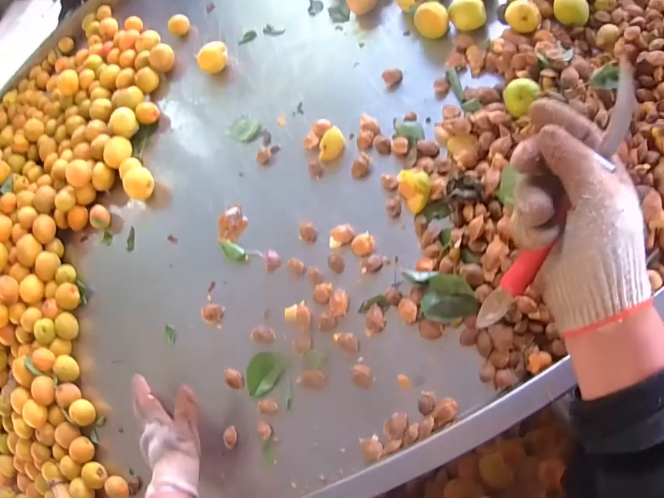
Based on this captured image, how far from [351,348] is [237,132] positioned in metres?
0.33

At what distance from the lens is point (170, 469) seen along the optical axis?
0.43m

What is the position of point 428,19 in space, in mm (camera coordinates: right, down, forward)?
(115, -273, 509)

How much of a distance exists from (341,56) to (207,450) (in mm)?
522

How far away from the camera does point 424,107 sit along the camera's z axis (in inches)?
20.64

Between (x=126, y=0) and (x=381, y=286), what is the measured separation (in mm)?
868

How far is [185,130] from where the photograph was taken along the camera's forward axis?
2.182ft

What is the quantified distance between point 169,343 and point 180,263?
0.10 m

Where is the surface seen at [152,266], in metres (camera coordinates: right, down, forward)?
(-0.242, 0.024, 0.607)

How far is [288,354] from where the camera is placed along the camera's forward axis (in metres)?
0.50

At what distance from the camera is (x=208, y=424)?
514 millimetres

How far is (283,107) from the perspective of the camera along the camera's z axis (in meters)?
0.60

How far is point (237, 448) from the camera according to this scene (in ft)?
1.62

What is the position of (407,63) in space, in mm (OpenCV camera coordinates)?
(94, -230, 551)

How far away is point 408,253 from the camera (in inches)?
19.25

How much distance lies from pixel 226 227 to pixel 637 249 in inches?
18.13

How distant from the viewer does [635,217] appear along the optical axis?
237 mm
